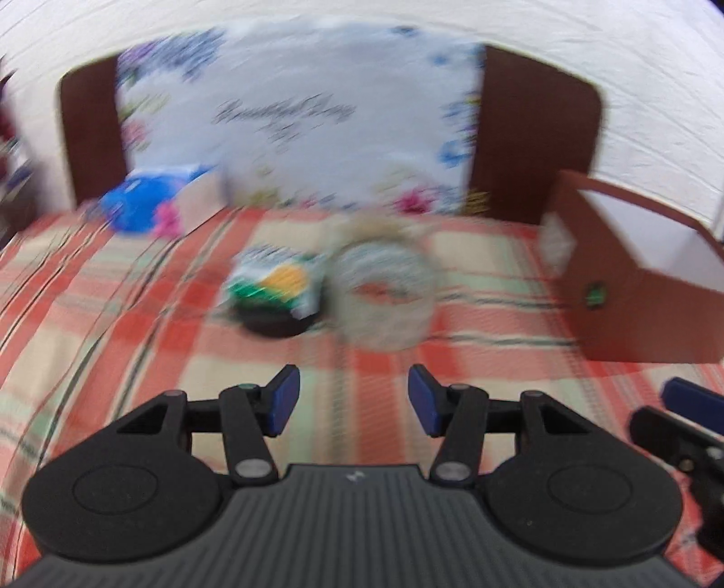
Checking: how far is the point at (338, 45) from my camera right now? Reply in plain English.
The camera is separated from the point at (338, 45) by 0.320 m.
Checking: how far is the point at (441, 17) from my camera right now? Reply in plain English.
The camera is separated from the point at (441, 17) by 0.306 m.
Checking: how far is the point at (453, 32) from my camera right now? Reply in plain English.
The camera is separated from the point at (453, 32) by 0.310 m.
